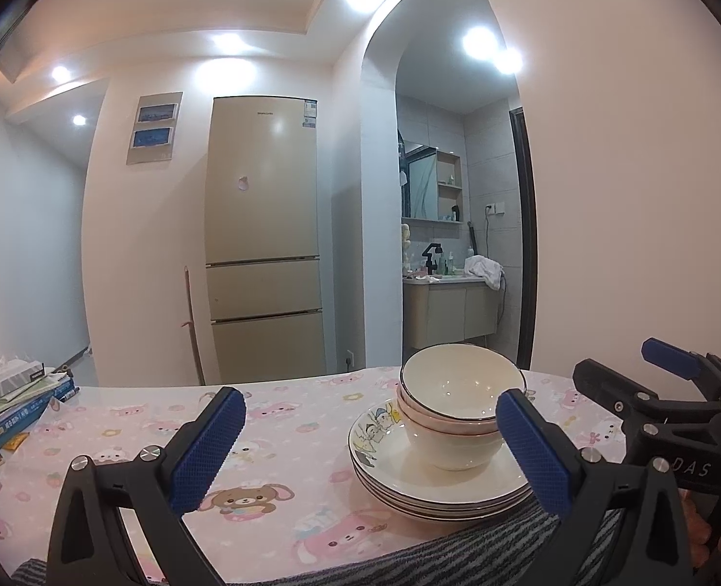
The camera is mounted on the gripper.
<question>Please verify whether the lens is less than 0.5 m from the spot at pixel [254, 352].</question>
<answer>no</answer>
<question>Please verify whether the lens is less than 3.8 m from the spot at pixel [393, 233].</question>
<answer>yes</answer>
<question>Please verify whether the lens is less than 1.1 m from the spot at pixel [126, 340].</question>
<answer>no</answer>
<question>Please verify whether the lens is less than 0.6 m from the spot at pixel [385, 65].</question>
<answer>no</answer>
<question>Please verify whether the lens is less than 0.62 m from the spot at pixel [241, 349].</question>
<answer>no</answer>
